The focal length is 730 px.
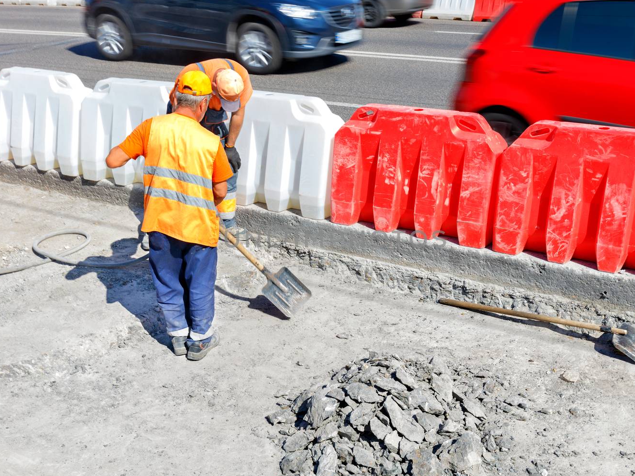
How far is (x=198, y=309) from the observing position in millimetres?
4624

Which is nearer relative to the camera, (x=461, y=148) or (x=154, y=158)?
(x=154, y=158)

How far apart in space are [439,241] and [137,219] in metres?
2.73

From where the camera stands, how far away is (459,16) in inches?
637

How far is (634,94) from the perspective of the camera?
5583 mm

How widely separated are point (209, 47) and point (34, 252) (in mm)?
6304

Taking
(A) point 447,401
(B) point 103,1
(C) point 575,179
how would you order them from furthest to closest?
1. (B) point 103,1
2. (C) point 575,179
3. (A) point 447,401

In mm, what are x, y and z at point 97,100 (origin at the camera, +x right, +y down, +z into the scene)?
(-1939, -1215, 6483)

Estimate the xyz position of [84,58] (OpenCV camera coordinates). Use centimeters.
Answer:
(-400, -308, 1265)

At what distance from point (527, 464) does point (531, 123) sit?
3277 mm

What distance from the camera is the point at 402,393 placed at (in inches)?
154

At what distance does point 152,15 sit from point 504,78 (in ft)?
23.8

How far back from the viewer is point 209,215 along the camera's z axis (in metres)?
4.43

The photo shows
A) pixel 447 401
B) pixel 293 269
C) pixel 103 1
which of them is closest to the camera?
pixel 447 401

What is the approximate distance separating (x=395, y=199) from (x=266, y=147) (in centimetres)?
116

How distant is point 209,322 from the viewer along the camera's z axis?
466 cm

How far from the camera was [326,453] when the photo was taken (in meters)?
3.62

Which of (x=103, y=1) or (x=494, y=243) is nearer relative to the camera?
(x=494, y=243)

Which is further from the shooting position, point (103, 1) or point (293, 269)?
point (103, 1)

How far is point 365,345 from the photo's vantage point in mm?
4761

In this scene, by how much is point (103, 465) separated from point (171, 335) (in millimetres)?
1135

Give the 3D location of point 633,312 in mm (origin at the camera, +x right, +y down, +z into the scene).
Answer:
(2088, 491, 4789)

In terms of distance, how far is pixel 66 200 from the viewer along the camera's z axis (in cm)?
686
